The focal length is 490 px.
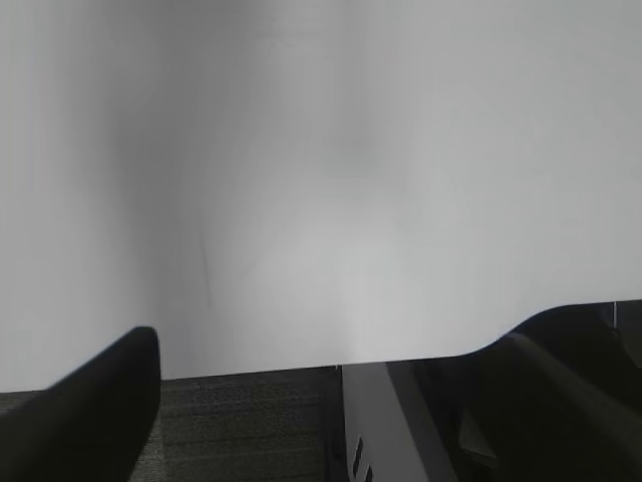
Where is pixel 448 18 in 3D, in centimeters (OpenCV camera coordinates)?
(6.8, -11.4, 27.1)

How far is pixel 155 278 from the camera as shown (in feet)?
0.99

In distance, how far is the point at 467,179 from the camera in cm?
28.3

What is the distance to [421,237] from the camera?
0.29m

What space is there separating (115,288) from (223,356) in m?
0.08

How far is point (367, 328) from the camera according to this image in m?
0.30

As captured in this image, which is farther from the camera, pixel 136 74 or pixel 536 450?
pixel 136 74

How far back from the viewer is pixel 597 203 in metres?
0.28

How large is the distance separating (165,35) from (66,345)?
0.20m

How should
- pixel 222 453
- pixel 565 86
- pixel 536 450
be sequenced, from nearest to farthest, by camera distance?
pixel 536 450 → pixel 565 86 → pixel 222 453

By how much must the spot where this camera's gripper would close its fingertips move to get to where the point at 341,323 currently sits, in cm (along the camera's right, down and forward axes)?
(0.9, 2.6, 18.0)

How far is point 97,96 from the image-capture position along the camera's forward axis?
0.947 ft

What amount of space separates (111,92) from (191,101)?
47mm

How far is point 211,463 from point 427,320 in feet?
3.22

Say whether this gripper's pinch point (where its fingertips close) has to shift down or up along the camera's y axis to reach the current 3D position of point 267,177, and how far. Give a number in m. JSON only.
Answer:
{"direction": "up", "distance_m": 0.062}

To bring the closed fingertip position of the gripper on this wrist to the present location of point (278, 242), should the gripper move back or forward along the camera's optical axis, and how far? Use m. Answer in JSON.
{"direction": "forward", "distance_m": 0.175}

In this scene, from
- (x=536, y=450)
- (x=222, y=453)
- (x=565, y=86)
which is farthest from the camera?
(x=222, y=453)

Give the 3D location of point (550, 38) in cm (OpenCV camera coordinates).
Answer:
(12.3, -10.2, 27.0)

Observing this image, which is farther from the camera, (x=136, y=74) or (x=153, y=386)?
(x=136, y=74)

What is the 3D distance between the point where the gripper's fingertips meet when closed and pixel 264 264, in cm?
18.1

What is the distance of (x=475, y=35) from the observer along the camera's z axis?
0.892 ft

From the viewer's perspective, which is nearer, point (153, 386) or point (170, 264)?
point (153, 386)

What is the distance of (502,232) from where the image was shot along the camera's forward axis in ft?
0.94

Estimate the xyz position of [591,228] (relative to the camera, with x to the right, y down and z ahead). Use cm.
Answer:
(15.3, 0.1, 28.4)

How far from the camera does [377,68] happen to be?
0.28m

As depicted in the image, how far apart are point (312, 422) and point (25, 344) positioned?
836mm

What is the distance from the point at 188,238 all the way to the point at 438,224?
0.491 feet
